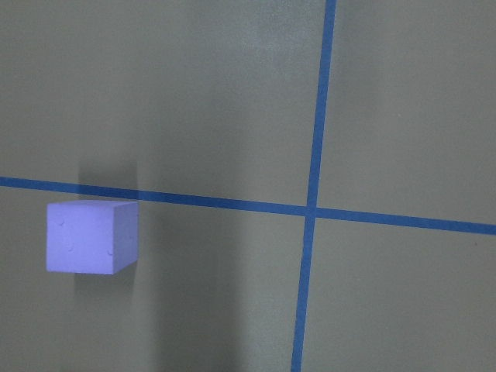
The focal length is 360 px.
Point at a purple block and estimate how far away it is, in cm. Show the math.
Pixel: (91, 234)
Edge pixels: (47, 236), (137, 237)
Span in the image = sqrt((137 - 47)^2 + (237 - 236)^2) = 90 px
Actual span ≈ 8.2 cm
Depth = focal length * actual span / span in the image = 360 * 8.2 / 90 = 32.8 cm
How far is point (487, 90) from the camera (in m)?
0.35
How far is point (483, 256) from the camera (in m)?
0.36
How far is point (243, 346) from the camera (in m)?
0.37
